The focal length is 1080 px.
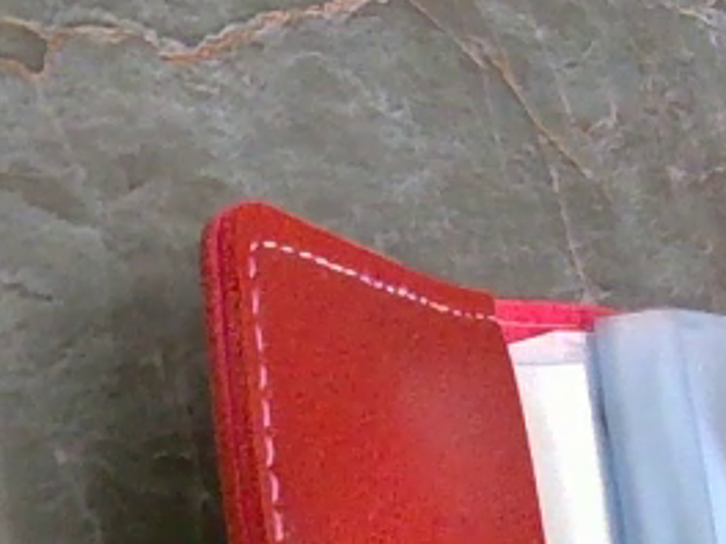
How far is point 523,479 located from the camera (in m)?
0.125

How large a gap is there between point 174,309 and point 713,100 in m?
0.128

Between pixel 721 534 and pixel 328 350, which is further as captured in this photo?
pixel 721 534

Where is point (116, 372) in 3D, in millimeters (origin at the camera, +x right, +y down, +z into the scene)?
(-22, 9, 98)

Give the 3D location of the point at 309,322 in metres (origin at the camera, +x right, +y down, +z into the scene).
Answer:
(-0.005, 0.005, 0.096)

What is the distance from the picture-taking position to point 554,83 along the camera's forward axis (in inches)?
6.39

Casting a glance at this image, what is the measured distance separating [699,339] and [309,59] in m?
0.065

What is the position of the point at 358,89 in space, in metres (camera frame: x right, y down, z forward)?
(-0.001, -0.021, 0.132)

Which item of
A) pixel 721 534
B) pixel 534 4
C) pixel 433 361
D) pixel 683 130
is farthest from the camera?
pixel 683 130

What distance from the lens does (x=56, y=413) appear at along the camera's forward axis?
0.092 metres

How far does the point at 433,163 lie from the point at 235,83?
0.031m

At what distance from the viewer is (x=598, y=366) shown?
14.3cm

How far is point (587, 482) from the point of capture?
0.136 m

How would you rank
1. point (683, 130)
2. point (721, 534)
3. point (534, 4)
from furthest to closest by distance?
1. point (683, 130)
2. point (534, 4)
3. point (721, 534)

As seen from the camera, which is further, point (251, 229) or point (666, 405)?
point (666, 405)

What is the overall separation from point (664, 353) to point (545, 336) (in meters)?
0.017

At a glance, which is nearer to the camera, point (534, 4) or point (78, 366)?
point (78, 366)

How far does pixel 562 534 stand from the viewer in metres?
0.129

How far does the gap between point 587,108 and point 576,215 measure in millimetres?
19

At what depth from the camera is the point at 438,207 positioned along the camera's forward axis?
13.6 centimetres

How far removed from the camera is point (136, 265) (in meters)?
0.102

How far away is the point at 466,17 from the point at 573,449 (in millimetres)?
60

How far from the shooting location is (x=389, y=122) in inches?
5.28
